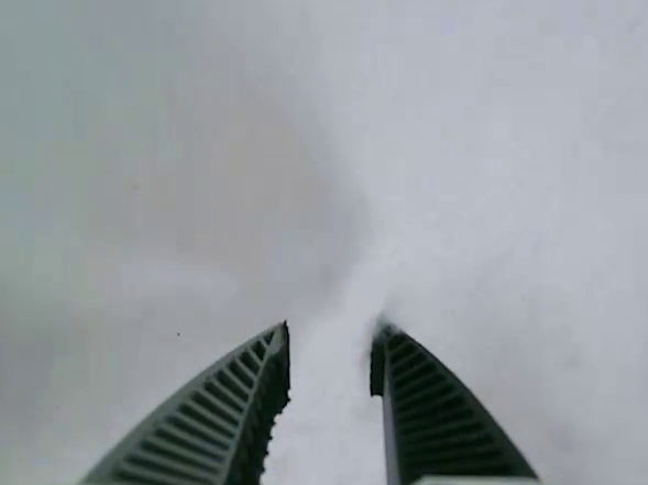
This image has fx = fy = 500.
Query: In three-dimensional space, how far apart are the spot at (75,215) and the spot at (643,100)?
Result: 6.9 in
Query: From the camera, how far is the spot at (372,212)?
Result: About 5.8 in.
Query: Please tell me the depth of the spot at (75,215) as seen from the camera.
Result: That's 5.4 in.
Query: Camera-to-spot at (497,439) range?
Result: Maybe 3.5 in.
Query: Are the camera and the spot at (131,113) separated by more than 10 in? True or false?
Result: False.
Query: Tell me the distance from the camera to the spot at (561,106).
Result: Somewhere near 6.1 in.
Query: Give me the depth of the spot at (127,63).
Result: Its depth is about 5.4 in.
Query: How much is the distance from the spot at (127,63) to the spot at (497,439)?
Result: My estimate is 5.1 in.
